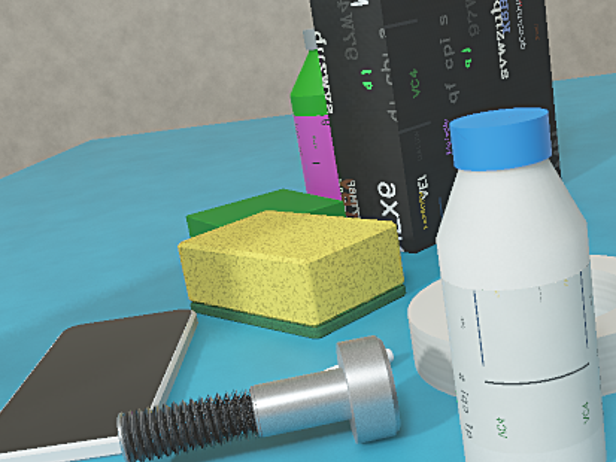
### The bottle at (519,310) — depth? (in centimeters) A rough figure will do. Return JSON.
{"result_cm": 28}

### How far does the sponge at (294,271) sit from the phone at (85,392)? (in centimeters) A rough figure will do. Return JSON.
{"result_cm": 11}

### Nearer to camera: the sponge at (294,271), or the bolt at (275,407)? Return JSON.
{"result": "bolt"}

### Can you tell how far the phone at (85,392) is from the camera? (in centimeters) A rough figure will do. Return JSON.
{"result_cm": 43}

